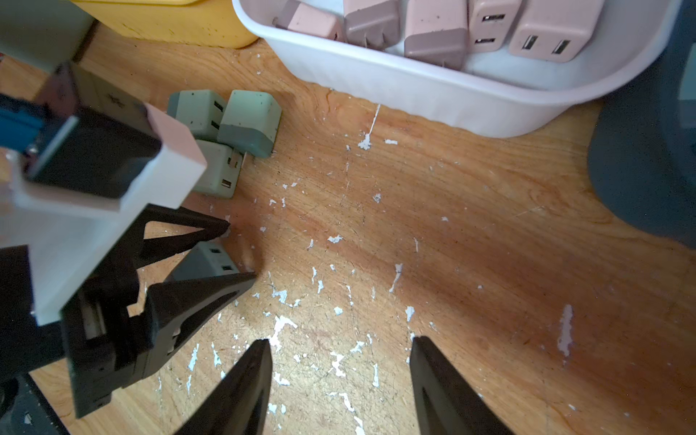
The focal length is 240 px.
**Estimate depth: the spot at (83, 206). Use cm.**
9.1 cm

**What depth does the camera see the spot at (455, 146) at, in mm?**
180 mm

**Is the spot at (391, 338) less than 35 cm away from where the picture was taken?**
yes

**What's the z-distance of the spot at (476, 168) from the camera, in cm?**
17.4 cm

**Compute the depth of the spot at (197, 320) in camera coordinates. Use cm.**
17.0 cm

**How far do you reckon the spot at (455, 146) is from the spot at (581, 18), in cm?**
9.3 cm

